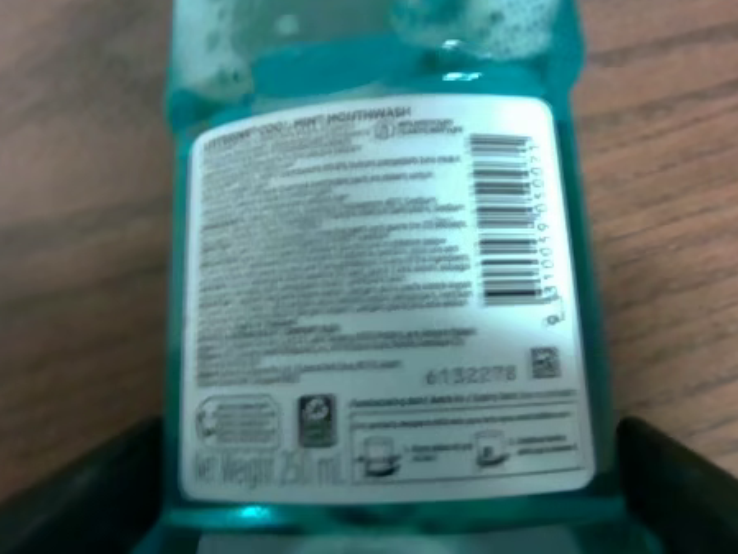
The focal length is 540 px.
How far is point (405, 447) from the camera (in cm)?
6.9
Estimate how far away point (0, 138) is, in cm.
13.3
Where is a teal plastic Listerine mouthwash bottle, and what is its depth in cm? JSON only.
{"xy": [388, 400], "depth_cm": 7.1}
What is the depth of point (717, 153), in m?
0.111
